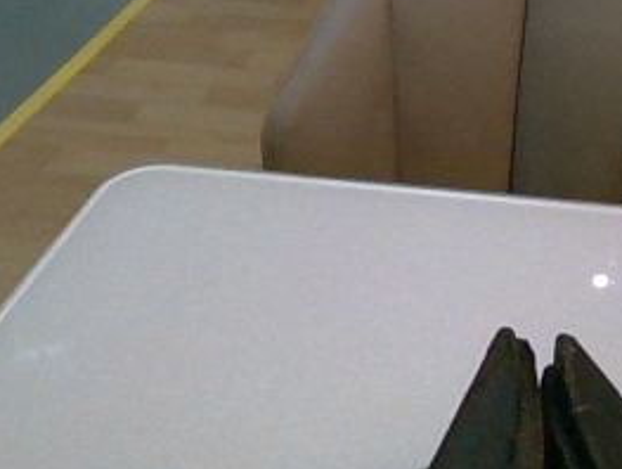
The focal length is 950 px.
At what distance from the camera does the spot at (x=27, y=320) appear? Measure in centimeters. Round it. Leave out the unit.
70
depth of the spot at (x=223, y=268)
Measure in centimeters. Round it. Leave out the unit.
73
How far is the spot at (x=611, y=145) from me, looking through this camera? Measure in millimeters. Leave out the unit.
904
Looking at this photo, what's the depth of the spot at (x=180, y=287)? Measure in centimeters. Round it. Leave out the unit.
72
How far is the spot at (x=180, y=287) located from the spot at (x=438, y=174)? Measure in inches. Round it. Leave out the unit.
14
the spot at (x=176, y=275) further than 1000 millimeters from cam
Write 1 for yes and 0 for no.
0
